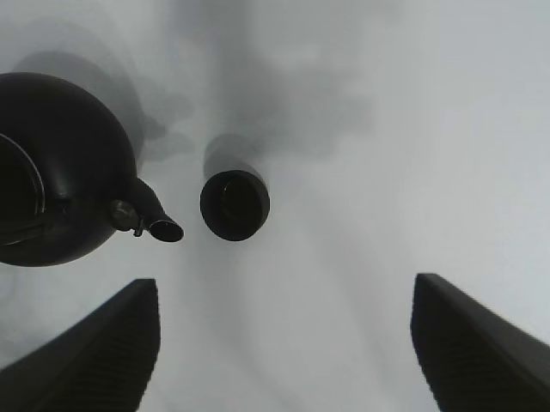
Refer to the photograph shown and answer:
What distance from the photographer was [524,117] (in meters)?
0.26

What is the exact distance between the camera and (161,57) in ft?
1.07

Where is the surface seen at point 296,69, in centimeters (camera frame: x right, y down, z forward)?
(1.4, -8.4, 29.5)

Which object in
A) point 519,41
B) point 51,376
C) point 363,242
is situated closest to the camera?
point 51,376

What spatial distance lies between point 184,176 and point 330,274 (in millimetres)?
136

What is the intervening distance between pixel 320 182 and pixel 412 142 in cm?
6.7

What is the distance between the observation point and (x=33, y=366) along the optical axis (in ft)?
0.25

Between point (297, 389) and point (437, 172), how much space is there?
0.653 feet

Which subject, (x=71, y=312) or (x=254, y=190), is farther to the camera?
(x=71, y=312)

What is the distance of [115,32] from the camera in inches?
13.19

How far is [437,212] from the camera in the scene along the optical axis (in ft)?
0.93

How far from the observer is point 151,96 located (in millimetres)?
335

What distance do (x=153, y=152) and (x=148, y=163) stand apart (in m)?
0.01

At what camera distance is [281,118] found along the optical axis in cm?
30.5

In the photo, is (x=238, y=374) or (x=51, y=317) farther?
(x=51, y=317)

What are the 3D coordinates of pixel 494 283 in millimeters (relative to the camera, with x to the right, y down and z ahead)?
(141, 59, 279)

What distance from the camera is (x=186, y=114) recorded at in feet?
1.08
